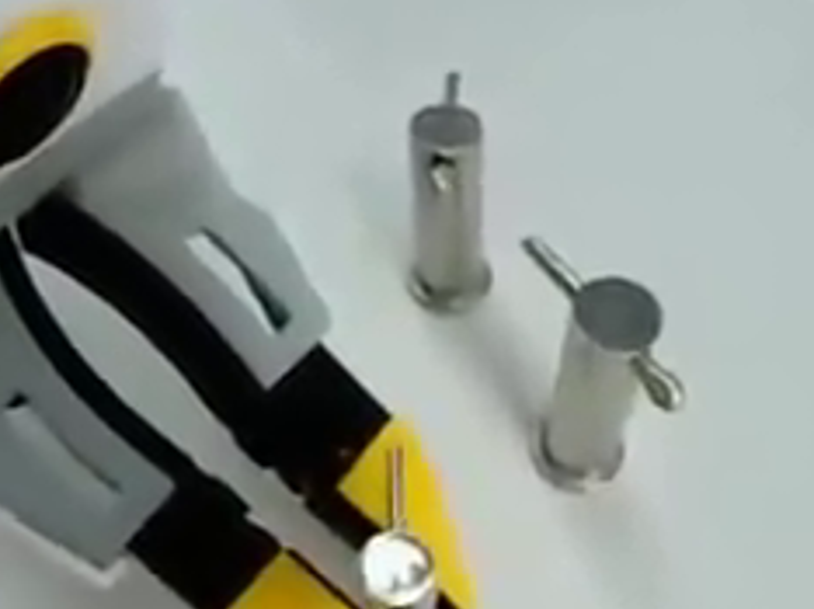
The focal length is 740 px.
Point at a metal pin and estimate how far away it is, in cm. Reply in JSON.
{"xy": [450, 276], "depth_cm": 21.8}
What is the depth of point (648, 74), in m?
0.293
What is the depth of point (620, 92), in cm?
28.7
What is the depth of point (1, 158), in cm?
9.4
